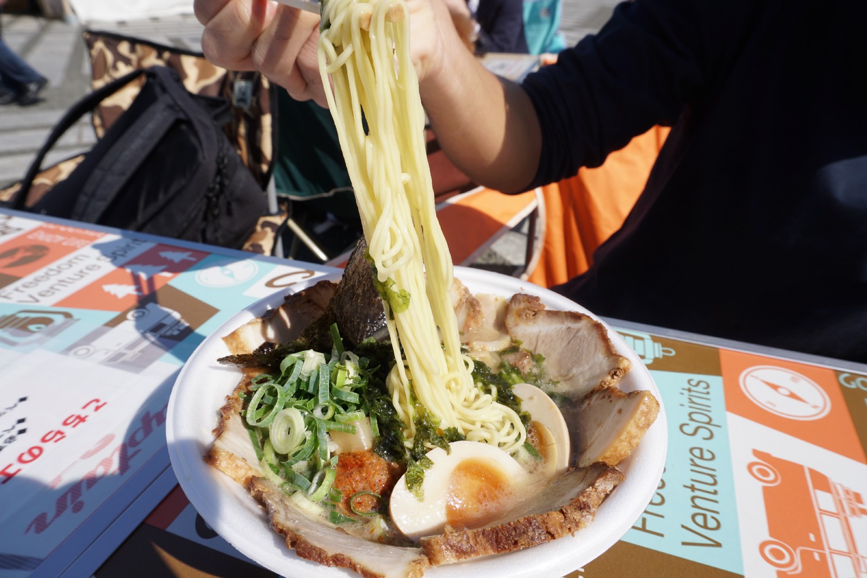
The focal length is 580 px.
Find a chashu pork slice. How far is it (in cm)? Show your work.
Pixel: (531, 517)
Endpoints: (430, 560), (622, 477)
Size in pixels = √((622 − 430)² + (560 − 477)²) = 209 px
True size ≈ 8.0 cm
Distance from the camera = focal length × true size ÷ size in pixels = 580 × 8.0 ÷ 209 = 22.2 cm
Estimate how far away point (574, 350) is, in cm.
30.9
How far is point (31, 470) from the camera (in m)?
0.31
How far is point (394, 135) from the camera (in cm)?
27.5
